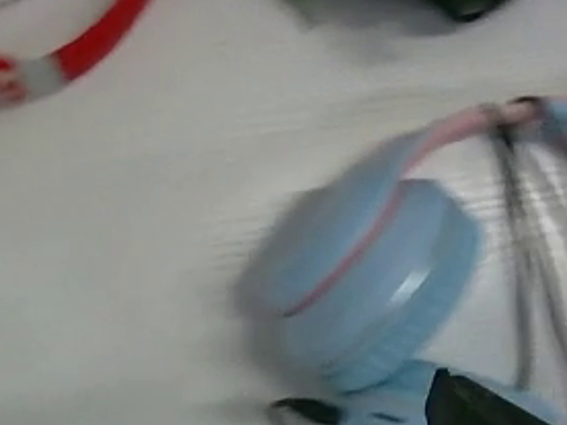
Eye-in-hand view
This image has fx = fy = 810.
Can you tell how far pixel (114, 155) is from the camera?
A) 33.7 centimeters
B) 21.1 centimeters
A) 33.7 centimeters

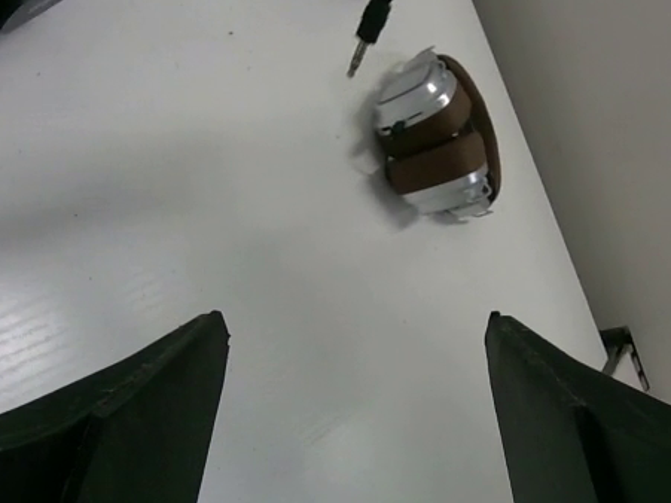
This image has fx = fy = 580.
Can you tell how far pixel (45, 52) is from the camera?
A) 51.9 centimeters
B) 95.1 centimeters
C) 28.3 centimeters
C) 28.3 centimeters

